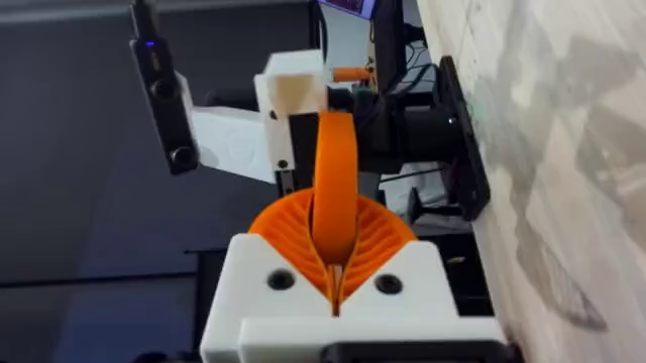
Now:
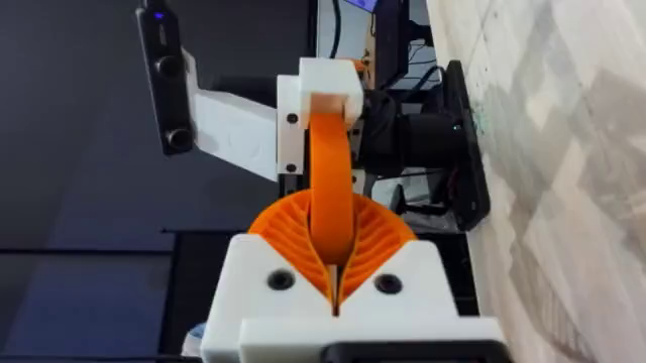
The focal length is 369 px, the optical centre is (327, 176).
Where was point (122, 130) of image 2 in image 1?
[140, 158]
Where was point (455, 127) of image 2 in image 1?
[450, 120]
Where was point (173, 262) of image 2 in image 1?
[197, 284]
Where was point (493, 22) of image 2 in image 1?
[477, 15]
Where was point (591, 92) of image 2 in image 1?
[568, 69]
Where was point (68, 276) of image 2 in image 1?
[98, 304]
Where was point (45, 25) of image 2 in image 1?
[62, 65]
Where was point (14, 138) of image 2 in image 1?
[40, 175]
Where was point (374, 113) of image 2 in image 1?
[367, 112]
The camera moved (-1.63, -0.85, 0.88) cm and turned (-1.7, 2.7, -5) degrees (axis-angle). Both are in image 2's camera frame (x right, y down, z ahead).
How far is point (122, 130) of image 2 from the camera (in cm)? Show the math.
Same point in image 1: (140, 158)
Lens distortion: small
Without the rotation = (140, 158) rotated by (1.7, -2.7, 5) degrees = (120, 129)
Disparity in x = 120 - 122 = -2 px, too small to triangulate
Estimated depth ≈ 196.1 cm
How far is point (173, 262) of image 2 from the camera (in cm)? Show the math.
Same point in image 1: (197, 284)
Lens distortion: small
Without the rotation = (197, 284) rotated by (1.7, -2.7, 5) degrees = (170, 262)
Disparity in x = 170 - 173 = -3 px, too small to triangulate
Estimated depth ≈ 151.8 cm
